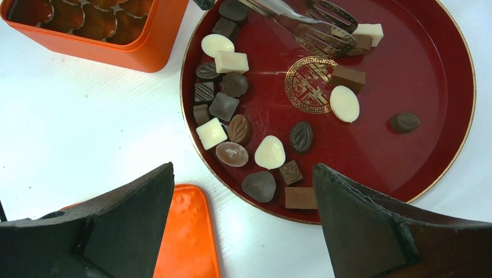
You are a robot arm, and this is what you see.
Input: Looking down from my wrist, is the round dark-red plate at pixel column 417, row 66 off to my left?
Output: No.
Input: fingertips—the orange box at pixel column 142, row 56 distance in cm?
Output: 20.2 cm.
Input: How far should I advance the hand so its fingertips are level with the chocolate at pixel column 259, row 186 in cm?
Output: 4.2 cm.
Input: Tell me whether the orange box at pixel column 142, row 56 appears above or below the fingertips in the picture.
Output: Above.
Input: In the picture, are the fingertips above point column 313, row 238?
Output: Yes.
